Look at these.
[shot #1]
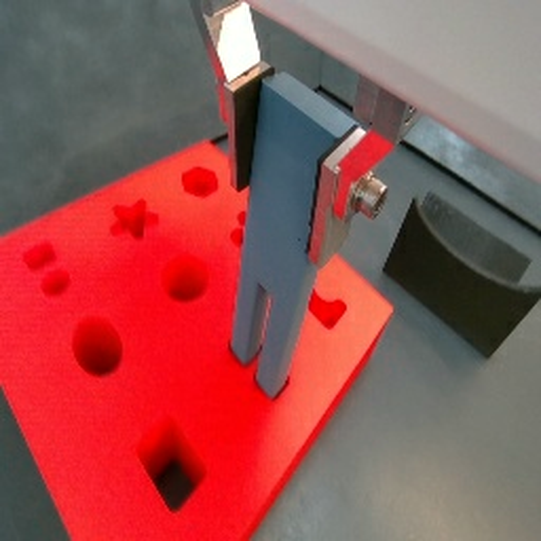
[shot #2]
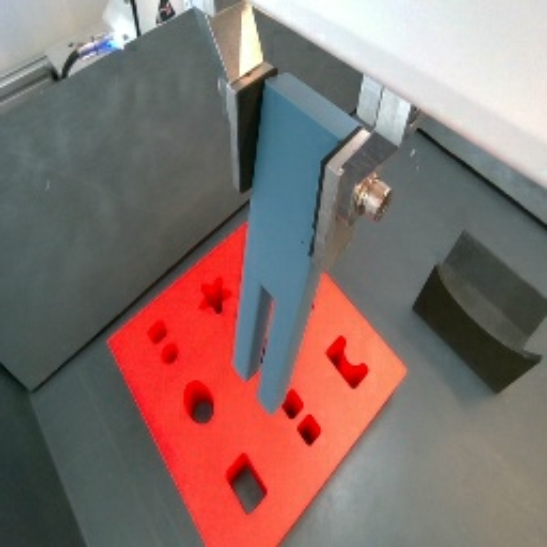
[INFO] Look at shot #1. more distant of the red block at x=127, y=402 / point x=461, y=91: the red block at x=127, y=402
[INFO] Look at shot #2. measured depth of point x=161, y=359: 0.352 metres
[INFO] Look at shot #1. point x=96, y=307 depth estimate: 0.220 metres
